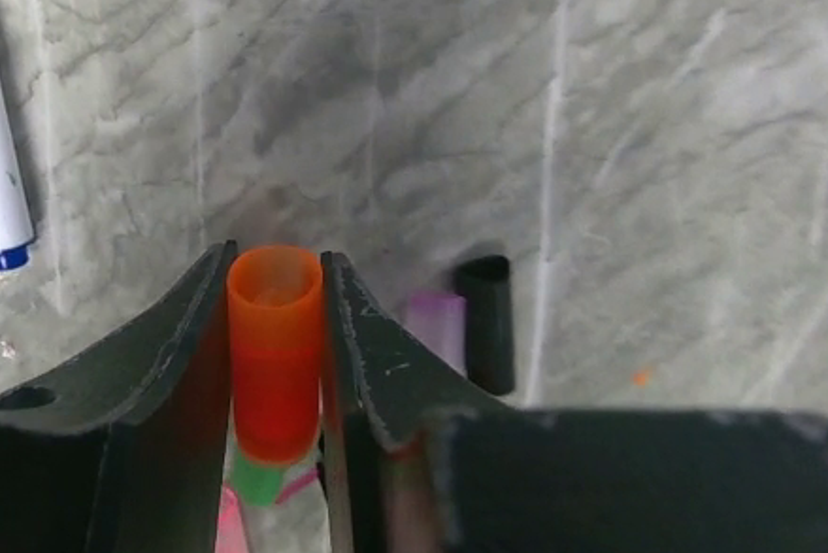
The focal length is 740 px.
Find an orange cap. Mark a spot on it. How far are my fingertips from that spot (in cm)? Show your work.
Where the fingertips would meet: pixel (281, 266), depth ≈ 14.9 cm
Orange cap: pixel (278, 316), depth ≈ 12.0 cm
Forward = object depth - fingertip depth = 12.0 - 14.9 = -2.9 cm
Right of the fingertips ≈ 0.1 cm
Down from the fingertips ≈ 0.5 cm
Distance = √(forward² + right² + down²) = √((-2.9)² + 0.1² + 0.5²) = 2.9 cm
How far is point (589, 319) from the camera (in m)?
0.179
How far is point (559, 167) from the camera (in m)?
0.164
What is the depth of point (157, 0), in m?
0.135
